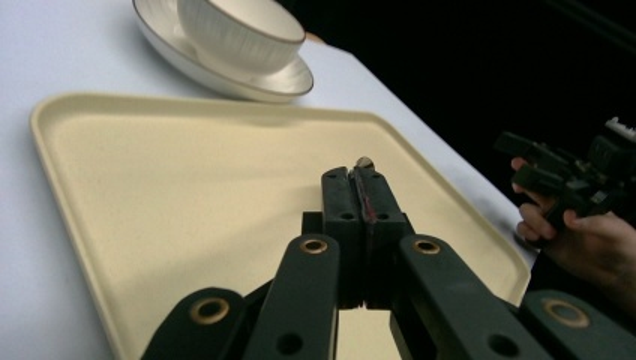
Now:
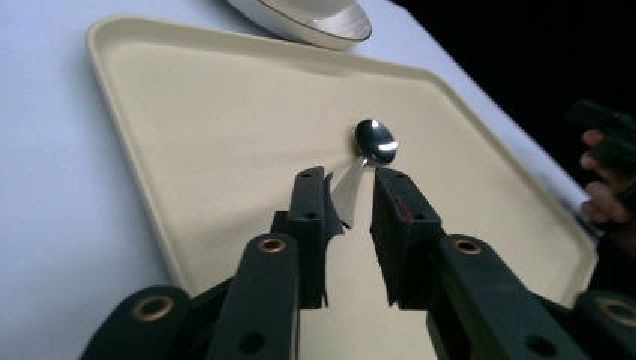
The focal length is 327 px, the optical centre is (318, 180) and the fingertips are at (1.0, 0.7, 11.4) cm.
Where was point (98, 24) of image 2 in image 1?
[42, 104]
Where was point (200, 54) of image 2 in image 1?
[146, 121]
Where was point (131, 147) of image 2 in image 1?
[72, 222]
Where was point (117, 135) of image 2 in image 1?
[59, 211]
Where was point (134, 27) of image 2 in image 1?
[79, 103]
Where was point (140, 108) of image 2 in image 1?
[84, 180]
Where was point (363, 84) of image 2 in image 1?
[309, 132]
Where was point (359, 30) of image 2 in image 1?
[300, 84]
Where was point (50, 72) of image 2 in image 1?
out of view
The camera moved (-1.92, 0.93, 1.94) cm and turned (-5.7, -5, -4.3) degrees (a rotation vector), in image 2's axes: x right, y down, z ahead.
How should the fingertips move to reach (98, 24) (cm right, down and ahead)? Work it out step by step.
Same point in image 1: (42, 104)
Lens distortion: small
Corrected for the turn = (42, 104) rotated by (5.7, 5, 4.3) degrees = (88, 56)
Disparity in y = 56 - 24 = 32 px
Pixels from centre = 56 - 180 = -124 px
Depth = (focal length * move down - pixels from centre * move ahead) / disparity = (327 * 0.93 - (-124) * 1.94) / 32 = (304.11 - (-240.56)) / 32 = 544.67 / 32 = 17.0 cm
Right of the camera ~ -11.6 cm
Down from the camera ~ -8.2 cm
From the fingertips = (right, down, depth) - fingertips = (-11.6, -8.2, 17.0) - (1.0, 0.7, 11.4) = (-12.6, -8.9, 5.6) cm
Would closing now pinch that exact spot? no
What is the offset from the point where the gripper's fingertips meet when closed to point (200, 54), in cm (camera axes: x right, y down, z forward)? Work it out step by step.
Same point in image 1: (146, 121)
Lens distortion: small
Corrected for the turn = (146, 121) rotated by (5.7, 5, 4.3) degrees = (183, 78)
Disparity in y = 78 - 54 = 24 px
Pixels from centre = 78 - 180 = -102 px
Depth = (focal length * move down - pixels from centre * move ahead) / disparity = (327 * 0.93 - (-102) * 1.94) / 24 = (304.11 - (-197.88)) / 24 = 501.99 / 24 = 20.9 cm
Right of the camera = (x - centre x) * depth / focal length = (200 - 318) * 20.9 / 327 = -7.5 cm
Down from the camera = (y - centre y) * depth / focal length = (54 - 180) * 20.9 / 327 = -8.1 cm
From the fingertips = (right, down, depth) - fingertips = (-7.5, -8.1, 20.9) - (1.0, 0.7, 11.4) = (-8.5, -8.8, 9.5) cm
Would closing now pinch that exact spot? no
